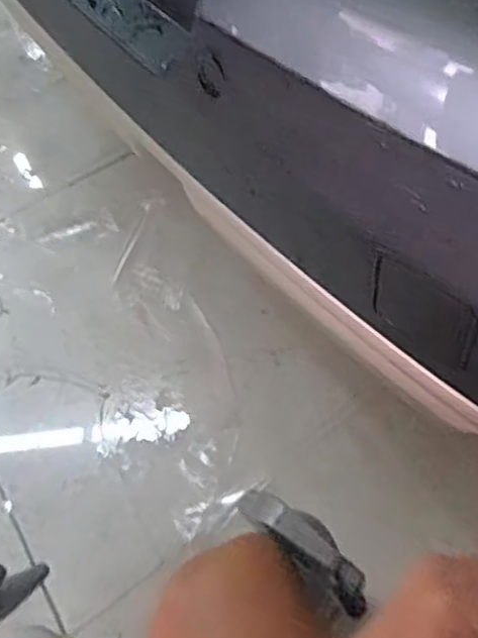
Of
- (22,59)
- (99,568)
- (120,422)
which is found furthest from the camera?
(22,59)

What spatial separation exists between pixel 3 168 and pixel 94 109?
34.8 cm

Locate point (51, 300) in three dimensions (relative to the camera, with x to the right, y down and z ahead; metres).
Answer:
(-0.279, -0.033, 1.029)

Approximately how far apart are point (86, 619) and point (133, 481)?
0.152m

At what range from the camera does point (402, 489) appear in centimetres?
82.3

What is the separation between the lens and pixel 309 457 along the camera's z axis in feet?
2.840

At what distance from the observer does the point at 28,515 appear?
902 mm

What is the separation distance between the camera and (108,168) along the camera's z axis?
3.721 feet

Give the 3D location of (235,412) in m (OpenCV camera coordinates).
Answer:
(-0.002, 0.115, 0.895)

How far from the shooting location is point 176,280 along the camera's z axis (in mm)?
1005

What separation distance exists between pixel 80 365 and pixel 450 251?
66.4cm

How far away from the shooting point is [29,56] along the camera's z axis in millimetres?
1395

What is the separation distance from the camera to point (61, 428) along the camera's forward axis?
0.942 meters

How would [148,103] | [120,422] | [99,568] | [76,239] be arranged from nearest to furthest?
1. [148,103]
2. [99,568]
3. [120,422]
4. [76,239]

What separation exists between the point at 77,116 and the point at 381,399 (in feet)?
2.292

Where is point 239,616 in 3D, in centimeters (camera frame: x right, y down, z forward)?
(0.2, 19.9, 50.3)

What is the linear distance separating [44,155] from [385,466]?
0.805m

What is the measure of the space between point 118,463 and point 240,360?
0.199 m

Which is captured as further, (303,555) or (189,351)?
(189,351)

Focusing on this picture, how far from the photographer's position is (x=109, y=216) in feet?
3.724

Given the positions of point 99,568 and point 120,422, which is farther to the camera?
point 120,422

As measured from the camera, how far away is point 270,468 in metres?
0.863
